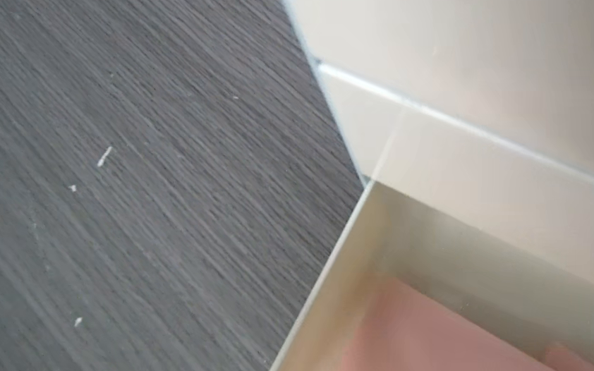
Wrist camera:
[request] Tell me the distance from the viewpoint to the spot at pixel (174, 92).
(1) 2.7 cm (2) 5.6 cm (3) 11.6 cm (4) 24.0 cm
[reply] (4) 24.0 cm
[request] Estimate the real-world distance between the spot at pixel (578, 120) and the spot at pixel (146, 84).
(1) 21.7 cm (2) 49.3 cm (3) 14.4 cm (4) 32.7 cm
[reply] (1) 21.7 cm
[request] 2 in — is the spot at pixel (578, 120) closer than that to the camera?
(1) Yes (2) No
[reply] (2) No
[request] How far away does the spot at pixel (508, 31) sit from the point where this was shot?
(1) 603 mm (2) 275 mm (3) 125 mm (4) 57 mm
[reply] (4) 57 mm
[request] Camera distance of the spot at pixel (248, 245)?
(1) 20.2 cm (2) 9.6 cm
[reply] (1) 20.2 cm
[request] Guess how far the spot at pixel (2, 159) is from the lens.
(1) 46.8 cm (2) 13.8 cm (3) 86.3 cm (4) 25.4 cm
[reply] (4) 25.4 cm
